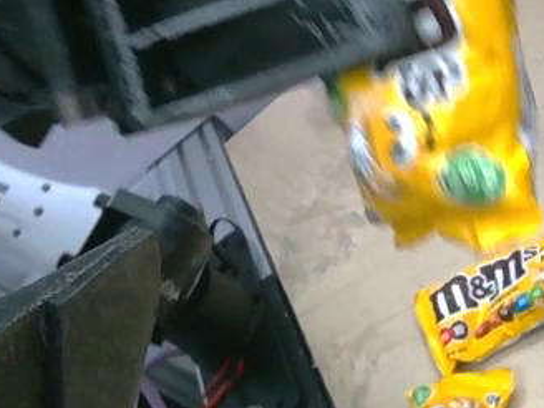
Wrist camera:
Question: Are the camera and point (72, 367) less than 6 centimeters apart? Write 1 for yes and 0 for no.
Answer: 0

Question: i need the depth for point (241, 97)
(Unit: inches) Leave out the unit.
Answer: 8

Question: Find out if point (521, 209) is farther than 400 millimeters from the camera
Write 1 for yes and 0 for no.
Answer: 0

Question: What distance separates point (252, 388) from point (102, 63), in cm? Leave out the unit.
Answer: 36

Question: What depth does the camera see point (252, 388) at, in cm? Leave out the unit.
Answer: 52

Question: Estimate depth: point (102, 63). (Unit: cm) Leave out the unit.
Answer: 21

